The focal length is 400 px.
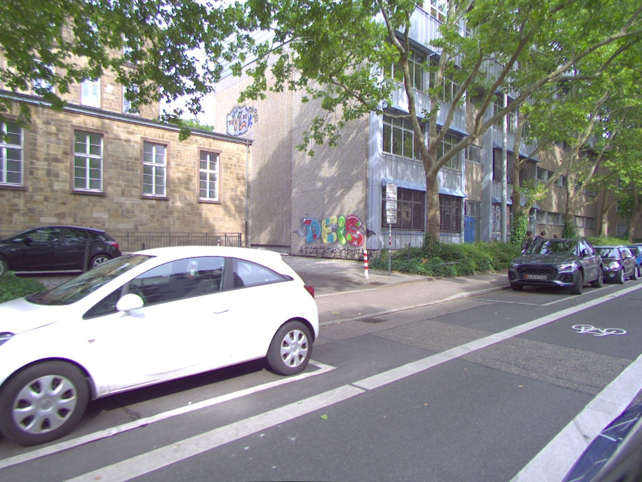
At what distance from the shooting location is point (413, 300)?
34.5 ft

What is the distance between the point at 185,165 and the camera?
23.9 meters

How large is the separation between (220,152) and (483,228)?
62.4 feet

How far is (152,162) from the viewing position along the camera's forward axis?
22.6 metres

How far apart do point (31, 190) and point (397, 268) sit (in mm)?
17496

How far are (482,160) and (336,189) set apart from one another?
13329 mm

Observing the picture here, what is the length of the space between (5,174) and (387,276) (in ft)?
59.3

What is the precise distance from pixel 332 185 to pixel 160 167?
10.4 meters

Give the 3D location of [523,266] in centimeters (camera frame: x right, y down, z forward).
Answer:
(620, 76, 1273)

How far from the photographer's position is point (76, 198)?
19737mm

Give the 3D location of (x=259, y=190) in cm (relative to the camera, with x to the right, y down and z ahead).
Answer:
(-418, -329, 2670)

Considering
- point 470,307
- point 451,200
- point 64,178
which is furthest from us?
point 451,200

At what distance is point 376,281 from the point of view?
12898 mm

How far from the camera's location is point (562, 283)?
39.8 feet

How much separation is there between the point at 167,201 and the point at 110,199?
10.7 feet

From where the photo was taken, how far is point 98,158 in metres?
20.6

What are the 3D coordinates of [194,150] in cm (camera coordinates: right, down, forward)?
(-793, -540, 2426)

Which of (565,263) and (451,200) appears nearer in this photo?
(565,263)

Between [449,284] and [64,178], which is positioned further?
[64,178]

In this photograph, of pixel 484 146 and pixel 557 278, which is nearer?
pixel 557 278

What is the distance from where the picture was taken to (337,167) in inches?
848

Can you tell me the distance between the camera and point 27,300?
12.3ft

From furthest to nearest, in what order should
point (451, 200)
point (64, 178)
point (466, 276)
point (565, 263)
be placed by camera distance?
point (451, 200)
point (64, 178)
point (466, 276)
point (565, 263)
